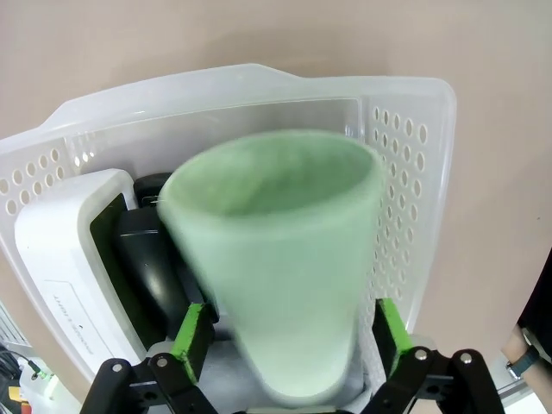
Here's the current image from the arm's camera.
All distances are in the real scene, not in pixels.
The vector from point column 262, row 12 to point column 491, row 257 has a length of 26 centimeters.
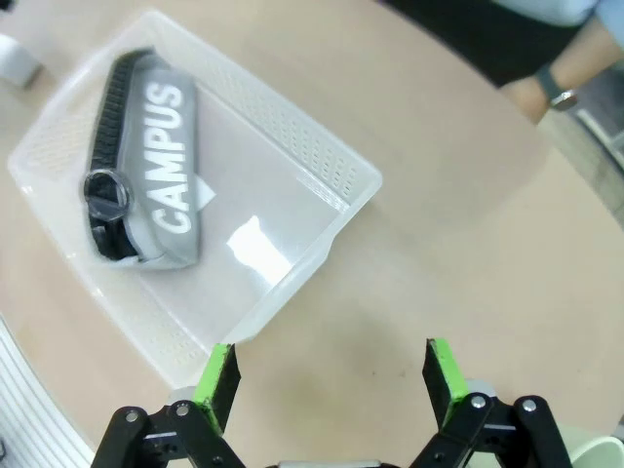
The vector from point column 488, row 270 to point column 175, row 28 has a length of 37 centimeters.
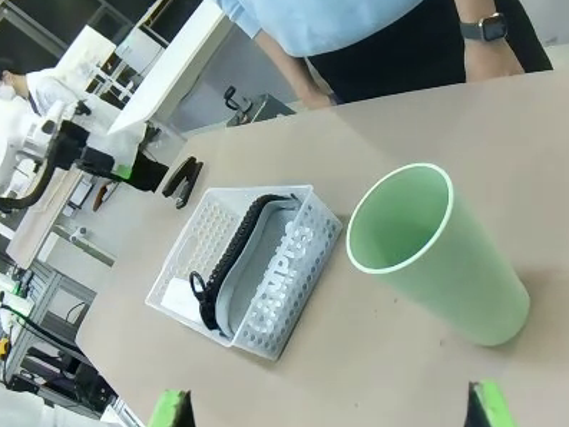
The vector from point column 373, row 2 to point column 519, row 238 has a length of 41 centimeters.
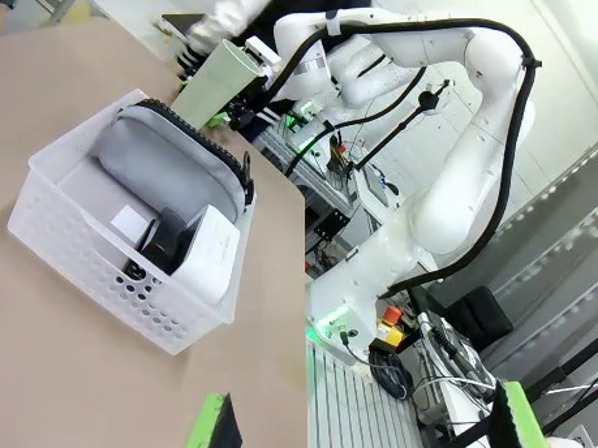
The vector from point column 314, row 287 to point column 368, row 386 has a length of 26 centimeters.
